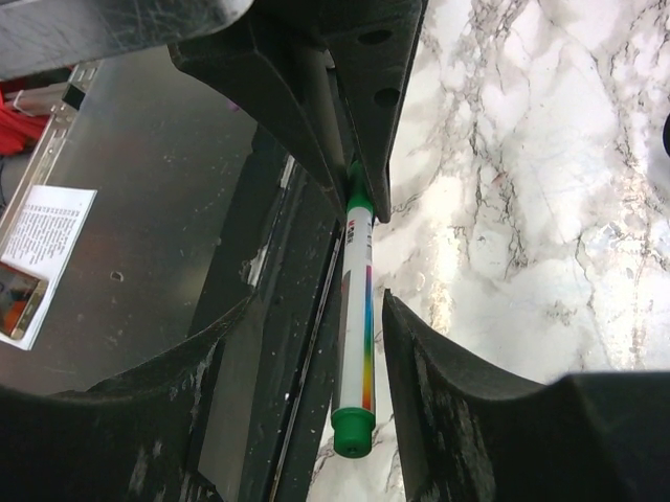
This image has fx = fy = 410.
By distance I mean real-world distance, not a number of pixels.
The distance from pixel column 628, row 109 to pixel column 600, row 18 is 8.6 cm.
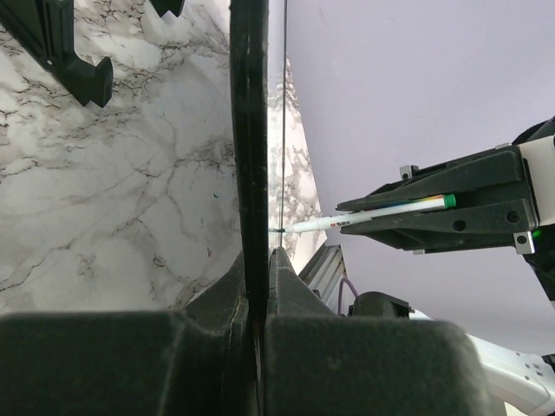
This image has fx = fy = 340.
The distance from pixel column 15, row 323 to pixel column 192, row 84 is 34.5 cm.
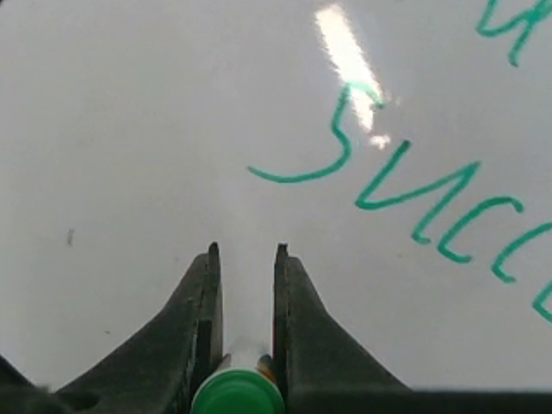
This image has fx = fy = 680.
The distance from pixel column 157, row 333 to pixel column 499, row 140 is 15.5 cm.
